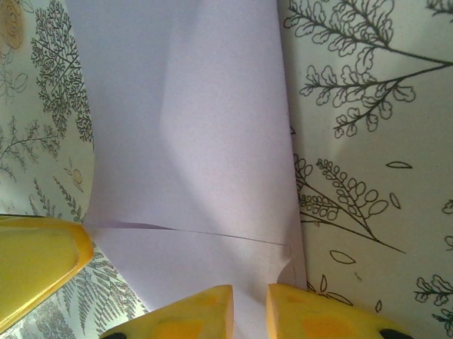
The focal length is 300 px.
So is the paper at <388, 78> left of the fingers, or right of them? With respect to the fingers, the paper at <388, 78> is located on the right.
